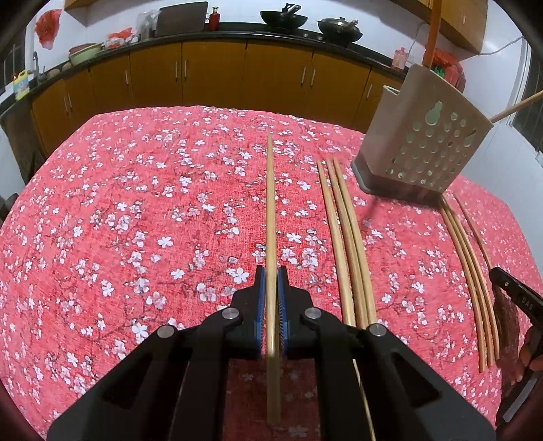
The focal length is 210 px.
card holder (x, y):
No card holder in view
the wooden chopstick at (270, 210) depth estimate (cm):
15.9
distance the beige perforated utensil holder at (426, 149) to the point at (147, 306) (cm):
26.2
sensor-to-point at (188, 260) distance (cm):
12.8
